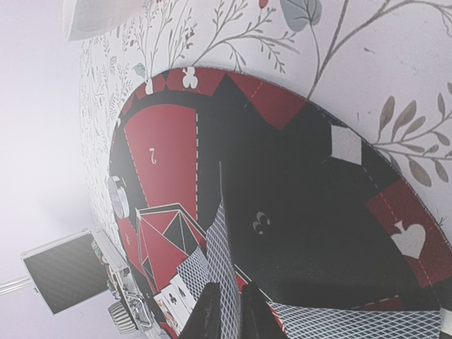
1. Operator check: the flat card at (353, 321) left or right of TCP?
right
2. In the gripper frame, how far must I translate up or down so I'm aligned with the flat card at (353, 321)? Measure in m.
0.008 down
